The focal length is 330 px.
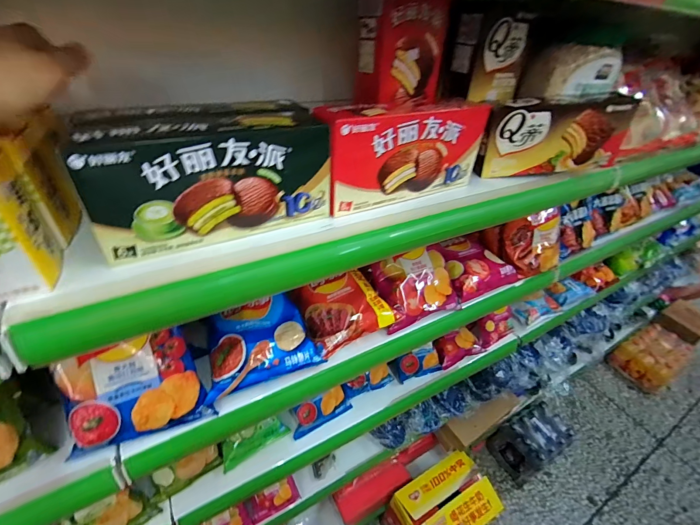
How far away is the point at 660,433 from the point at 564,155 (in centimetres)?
211.8

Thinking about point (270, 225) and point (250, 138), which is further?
point (270, 225)

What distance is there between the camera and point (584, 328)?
4.731ft

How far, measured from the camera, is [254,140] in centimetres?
31.0

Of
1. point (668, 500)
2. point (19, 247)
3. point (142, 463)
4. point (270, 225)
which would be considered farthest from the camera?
point (668, 500)

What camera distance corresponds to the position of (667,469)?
160.0 centimetres

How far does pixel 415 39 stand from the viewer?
432mm

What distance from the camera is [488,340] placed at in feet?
2.996

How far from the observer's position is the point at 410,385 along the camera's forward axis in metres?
0.820

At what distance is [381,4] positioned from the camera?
0.381 m

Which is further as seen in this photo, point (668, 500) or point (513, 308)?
point (668, 500)

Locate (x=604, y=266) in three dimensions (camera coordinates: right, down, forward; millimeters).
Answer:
(945, 15, 1210)

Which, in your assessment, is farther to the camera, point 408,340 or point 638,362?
point 638,362

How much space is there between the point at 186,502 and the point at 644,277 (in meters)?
2.058

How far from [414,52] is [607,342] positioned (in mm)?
2250

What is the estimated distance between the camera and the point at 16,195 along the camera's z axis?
25.5 cm

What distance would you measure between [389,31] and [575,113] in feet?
1.049

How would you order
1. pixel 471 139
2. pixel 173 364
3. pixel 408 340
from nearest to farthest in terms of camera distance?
pixel 173 364, pixel 471 139, pixel 408 340

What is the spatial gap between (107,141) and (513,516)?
1772 millimetres

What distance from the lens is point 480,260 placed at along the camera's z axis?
68.6 centimetres

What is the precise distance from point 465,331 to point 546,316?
324mm

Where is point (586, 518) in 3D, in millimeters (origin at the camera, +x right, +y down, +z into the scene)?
(982, 1065, 1352)

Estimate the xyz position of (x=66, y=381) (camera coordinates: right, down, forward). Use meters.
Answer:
(-0.326, 0.137, 0.374)
